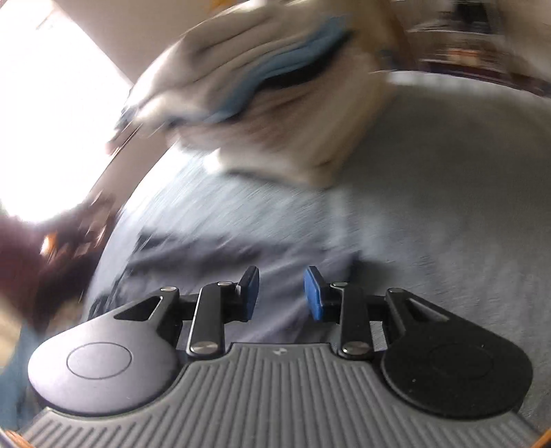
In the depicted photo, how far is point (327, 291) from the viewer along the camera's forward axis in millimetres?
101

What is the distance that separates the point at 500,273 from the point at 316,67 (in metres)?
0.282

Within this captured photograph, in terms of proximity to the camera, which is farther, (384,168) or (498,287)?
(384,168)

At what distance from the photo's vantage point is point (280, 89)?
0.803 ft

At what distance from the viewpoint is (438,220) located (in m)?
0.210

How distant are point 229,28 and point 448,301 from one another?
31.2cm

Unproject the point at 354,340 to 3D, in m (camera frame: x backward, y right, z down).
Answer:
(-0.063, 0.020, 0.031)

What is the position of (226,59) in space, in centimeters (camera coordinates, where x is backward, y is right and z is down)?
(-20.0, -5.1, -15.5)

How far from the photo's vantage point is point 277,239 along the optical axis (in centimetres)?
31.7

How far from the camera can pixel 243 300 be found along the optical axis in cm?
9.5

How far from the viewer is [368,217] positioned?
0.262m

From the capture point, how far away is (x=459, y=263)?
0.177 meters

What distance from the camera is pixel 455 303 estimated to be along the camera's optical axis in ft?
0.529

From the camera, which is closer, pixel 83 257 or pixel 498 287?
pixel 498 287

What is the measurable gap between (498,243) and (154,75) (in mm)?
360

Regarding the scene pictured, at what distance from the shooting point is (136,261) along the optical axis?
1.414ft

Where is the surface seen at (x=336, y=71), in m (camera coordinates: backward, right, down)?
(-0.272, 0.068, -0.190)

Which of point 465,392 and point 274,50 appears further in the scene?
point 274,50

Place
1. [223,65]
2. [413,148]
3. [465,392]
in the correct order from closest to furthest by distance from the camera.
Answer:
[465,392] < [223,65] < [413,148]

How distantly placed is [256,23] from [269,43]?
0.097 ft

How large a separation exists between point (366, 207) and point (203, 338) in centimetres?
24.3

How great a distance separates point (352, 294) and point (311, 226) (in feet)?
0.689

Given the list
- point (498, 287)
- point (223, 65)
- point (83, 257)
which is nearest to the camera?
point (498, 287)
